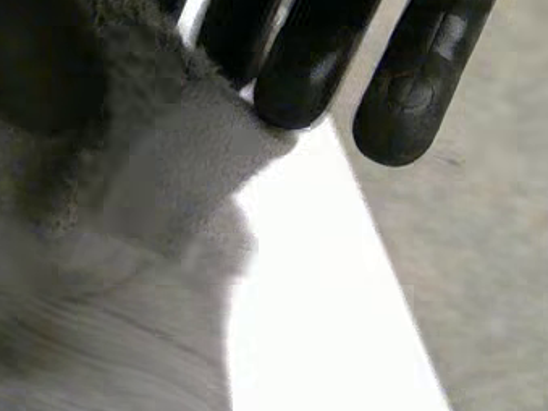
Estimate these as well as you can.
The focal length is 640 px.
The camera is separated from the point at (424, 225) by 670 mm.
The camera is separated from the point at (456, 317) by 628 mm.
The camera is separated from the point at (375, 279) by 603 mm.
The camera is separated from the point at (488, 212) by 641 mm.
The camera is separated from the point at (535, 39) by 666 mm.
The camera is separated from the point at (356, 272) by 564 mm.
